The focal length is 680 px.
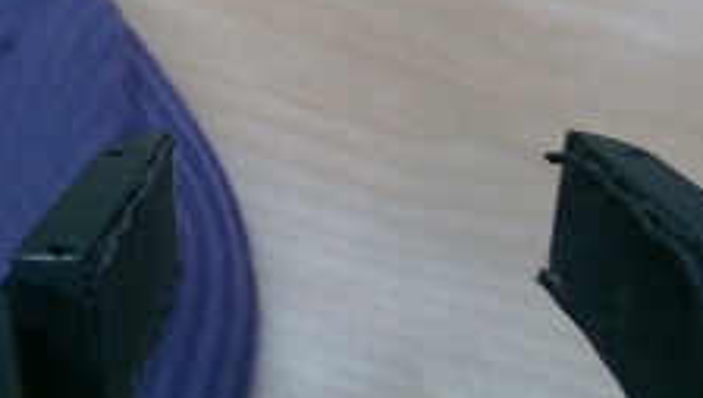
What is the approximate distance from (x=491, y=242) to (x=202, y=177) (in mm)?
73

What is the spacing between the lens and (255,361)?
155mm

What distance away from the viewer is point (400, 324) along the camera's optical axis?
0.534 ft

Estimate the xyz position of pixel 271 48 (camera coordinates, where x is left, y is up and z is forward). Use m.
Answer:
(0.023, 0.043, 0.190)

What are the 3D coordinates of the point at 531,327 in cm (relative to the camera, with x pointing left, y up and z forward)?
(-4.2, -3.0, 16.6)

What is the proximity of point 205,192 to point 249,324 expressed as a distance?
3.3cm

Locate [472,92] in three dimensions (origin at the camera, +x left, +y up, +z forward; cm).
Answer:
(-3.4, 3.0, 19.1)

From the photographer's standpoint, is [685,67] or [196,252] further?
[685,67]

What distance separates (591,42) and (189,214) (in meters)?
0.128

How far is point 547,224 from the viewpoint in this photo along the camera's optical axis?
6.99 inches

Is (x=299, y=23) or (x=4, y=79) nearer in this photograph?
(x=4, y=79)

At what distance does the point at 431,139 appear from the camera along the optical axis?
184 mm

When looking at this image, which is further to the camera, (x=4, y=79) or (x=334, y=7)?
(x=334, y=7)

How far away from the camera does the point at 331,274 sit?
16.6 centimetres

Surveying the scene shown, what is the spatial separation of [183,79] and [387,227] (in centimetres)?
6.9

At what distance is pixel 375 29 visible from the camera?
197 mm

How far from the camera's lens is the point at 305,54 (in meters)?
0.191

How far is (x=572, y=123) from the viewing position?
191 mm

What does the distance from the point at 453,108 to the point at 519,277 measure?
49 mm

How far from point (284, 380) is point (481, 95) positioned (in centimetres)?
9.4

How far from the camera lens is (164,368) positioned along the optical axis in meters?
0.136
